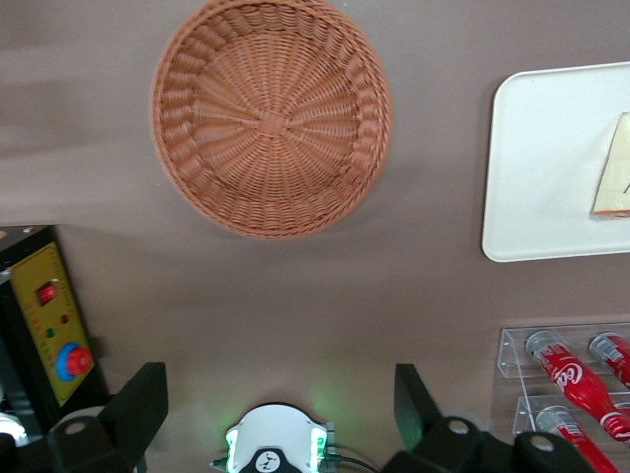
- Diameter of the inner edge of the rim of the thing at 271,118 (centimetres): 27.5 centimeters
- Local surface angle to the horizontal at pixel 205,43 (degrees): 57 degrees
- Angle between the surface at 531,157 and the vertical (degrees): 90 degrees
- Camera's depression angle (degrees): 69 degrees
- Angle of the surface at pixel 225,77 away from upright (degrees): 89 degrees
